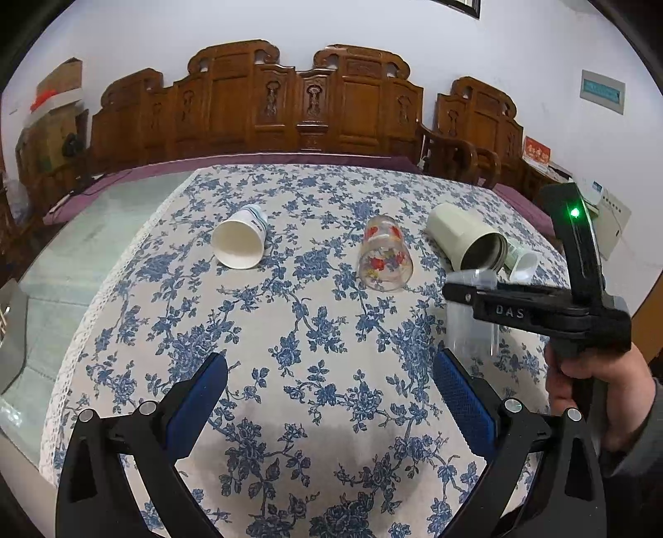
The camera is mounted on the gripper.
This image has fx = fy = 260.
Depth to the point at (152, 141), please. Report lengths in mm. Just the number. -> 1045
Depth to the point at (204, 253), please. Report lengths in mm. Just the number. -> 338
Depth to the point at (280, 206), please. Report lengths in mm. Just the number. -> 460
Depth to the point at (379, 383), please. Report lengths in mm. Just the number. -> 221
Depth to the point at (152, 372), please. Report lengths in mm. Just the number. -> 196
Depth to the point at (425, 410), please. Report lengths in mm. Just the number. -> 202
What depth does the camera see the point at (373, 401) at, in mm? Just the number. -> 208
